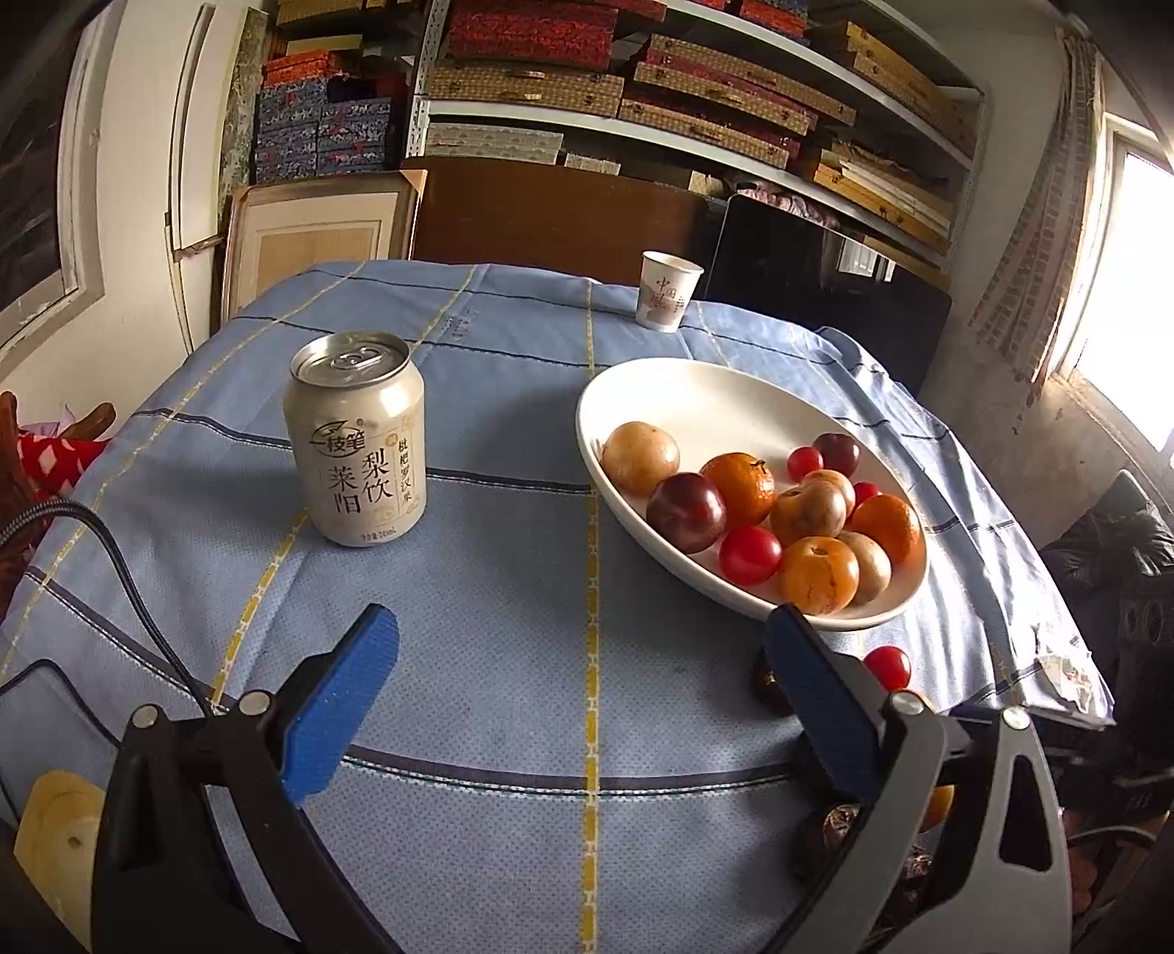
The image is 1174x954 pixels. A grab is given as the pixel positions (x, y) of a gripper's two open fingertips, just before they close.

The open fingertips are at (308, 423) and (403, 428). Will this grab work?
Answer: No

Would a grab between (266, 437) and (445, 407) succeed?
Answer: Yes

